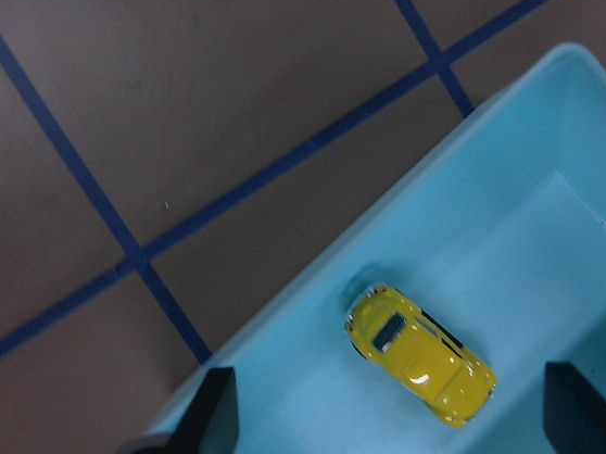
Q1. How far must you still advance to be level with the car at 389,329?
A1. Around 151 millimetres.

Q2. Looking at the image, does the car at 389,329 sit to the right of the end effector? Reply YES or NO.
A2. YES.

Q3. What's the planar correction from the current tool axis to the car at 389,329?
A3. 12 millimetres right; 44 millimetres down.

